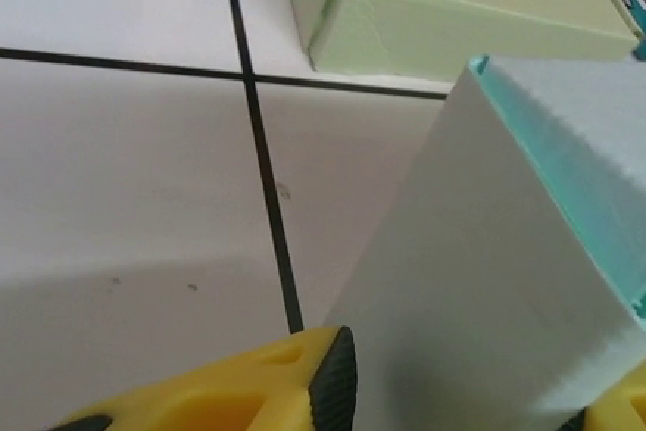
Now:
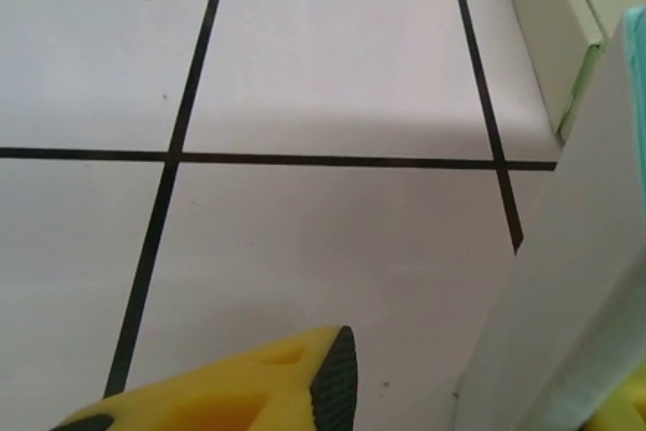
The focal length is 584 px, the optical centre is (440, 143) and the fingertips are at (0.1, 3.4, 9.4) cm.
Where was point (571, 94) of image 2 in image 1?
[321, 15]
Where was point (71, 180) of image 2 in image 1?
out of view
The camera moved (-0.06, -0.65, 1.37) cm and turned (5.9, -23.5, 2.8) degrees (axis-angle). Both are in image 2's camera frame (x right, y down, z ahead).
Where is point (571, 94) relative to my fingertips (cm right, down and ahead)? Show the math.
Match in image 1: (321, 15)
Lens distortion: small
Without the rotation = (321, 15) rotated by (-5.9, 23.5, -2.8) degrees = (559, 78)
Shift in y = 78 - 94 = -16 px
Pixels from centre = 78 - 143 = -65 px
Depth = (focal length · move down - pixels from centre · move ahead) / shift = (584 · (-0.65) - (-65) · 1.37) / (-16) = (-379.6 - (-89.05)) / (-16) = -290.55 / (-16) = 18.2 cm
Right of the camera = (x - centre x) · depth / focal length = (571 - 440) · 18.2 / 584 = 4.1 cm
Down from the camera = (y - centre y) · depth / focal length = (94 - 143) · 18.2 / 584 = -1.5 cm
Offset = (right, down, depth) - fingertips = (4.1, -1.5, 18.2) - (0.1, 3.4, 9.4) = (4.0, -4.9, 8.8) cm
Between the fingers? no
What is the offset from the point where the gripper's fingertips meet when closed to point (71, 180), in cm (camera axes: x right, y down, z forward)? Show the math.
Match in image 1: out of view, so can't triangulate
Depth ≈ 15.8 cm
Right of the camera = (x - centre x) · depth / focal length = (71 - 440) · 15.8 / 584 = -10.0 cm
Down from the camera = (y - centre y) · depth / focal length = (180 - 143) · 15.8 / 584 = 1.0 cm
Offset = (right, down, depth) - fingertips = (-10.0, 1.0, 15.8) - (0.1, 3.4, 9.4) = (-10.1, -2.4, 6.4) cm
Between the fingers? no
